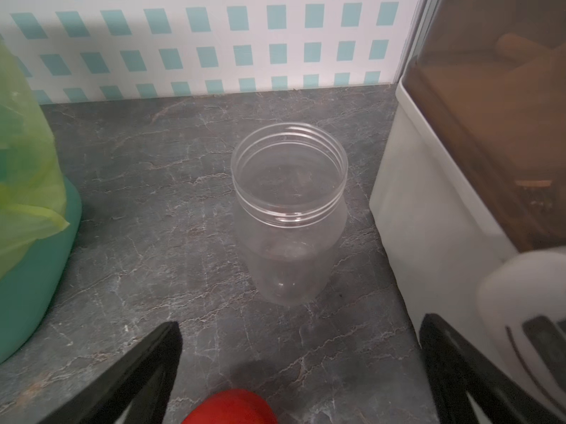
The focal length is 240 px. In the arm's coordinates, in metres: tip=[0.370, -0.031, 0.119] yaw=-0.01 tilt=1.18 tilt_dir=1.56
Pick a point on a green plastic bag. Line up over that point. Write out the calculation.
Green plastic bag: at (14, 200)
Spot straight below the gripper: (295, 380)
Error right in the image ~ -0.190 m
Error up in the image ~ 0.080 m
Image right, in the arm's axes = (cos(yaw), sin(yaw)) = (cos(-0.01), sin(-0.01)) = (1.000, -0.010)
Image up, in the arm's axes = (-sin(yaw), cos(yaw)) = (0.010, 1.000)
Move = error right * image right + error up * image up = -0.190 * (1.000, -0.010) + 0.080 * (0.010, 1.000) = (-0.189, 0.082) m
Target = tip + move = (0.370, -0.031) + (-0.189, 0.082) = (0.181, 0.051) m
Length of the move = sqrt((-0.189)**2 + 0.082**2) = 0.206 m
Already lined up (within 0.02 m)? 0.206 >= 0.02, so no
